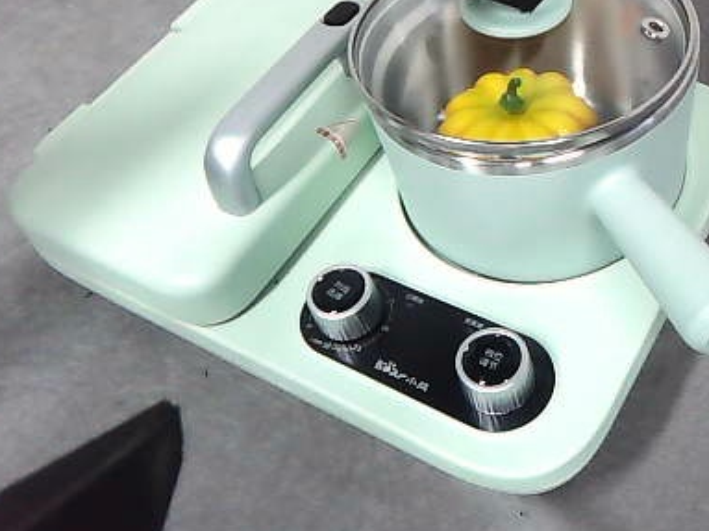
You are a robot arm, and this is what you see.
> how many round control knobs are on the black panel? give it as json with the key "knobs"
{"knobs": 2}
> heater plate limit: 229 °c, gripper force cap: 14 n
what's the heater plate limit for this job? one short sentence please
the heater plate limit is 229 °c.
> Compute the norm of the vector from the spot near (504, 221) to the surface at (324, 150). (in inches) A rough figure will do. Number only.
5
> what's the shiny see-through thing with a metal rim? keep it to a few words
a glass pot lid
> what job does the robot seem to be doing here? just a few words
cooking or handling food in a pot
